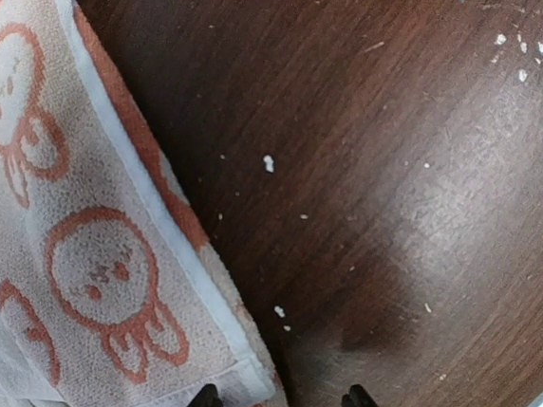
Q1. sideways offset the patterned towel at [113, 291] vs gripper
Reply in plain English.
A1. That's 59 mm to the left.

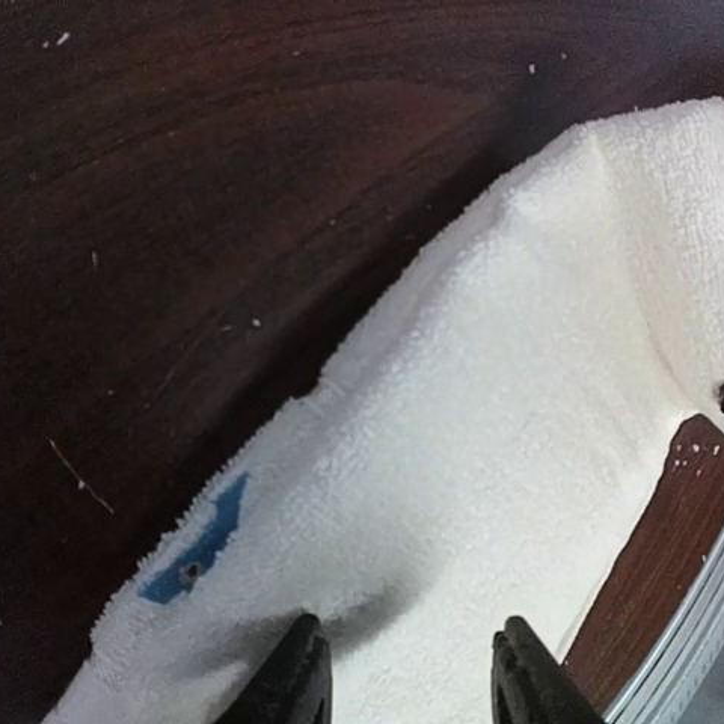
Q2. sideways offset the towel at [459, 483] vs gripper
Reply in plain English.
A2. That's 11 mm to the right.

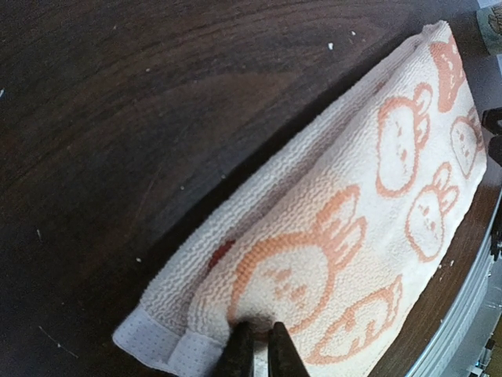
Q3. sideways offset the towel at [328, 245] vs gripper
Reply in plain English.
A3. That's 25 mm to the right.

